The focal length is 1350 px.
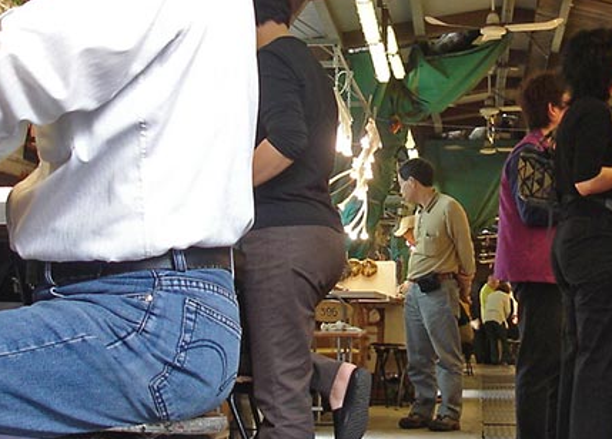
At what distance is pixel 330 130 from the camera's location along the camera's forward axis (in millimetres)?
4105

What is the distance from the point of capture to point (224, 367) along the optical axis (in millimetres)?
1800

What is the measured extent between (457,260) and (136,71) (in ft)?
24.2

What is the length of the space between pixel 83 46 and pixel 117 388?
424 mm

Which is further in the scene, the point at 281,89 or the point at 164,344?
the point at 281,89

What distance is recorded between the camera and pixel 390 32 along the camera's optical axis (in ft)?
48.7

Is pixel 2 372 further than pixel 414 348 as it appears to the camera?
No

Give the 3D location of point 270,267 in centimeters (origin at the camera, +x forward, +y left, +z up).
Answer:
(389, 10, -14)

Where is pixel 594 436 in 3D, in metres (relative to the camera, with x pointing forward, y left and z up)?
(5.23, -1.09, -0.82)

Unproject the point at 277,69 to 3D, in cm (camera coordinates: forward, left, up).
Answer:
(389, 8, 44)

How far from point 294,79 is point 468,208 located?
15741mm

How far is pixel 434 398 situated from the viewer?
29.5 ft

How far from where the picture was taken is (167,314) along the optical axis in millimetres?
1708

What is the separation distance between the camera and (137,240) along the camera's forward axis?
1729mm

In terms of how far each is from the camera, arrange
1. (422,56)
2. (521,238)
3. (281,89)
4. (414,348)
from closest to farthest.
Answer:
(281,89) → (521,238) → (414,348) → (422,56)

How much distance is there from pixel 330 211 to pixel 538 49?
1536 centimetres

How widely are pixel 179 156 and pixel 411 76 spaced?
1344cm

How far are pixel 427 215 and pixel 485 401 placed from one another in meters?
3.25

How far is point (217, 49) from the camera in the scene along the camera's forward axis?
1.82 m

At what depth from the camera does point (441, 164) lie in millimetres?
20860

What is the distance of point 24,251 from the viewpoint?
1.80 meters

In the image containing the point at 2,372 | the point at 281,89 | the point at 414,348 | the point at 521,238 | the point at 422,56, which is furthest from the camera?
the point at 422,56

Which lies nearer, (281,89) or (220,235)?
(220,235)
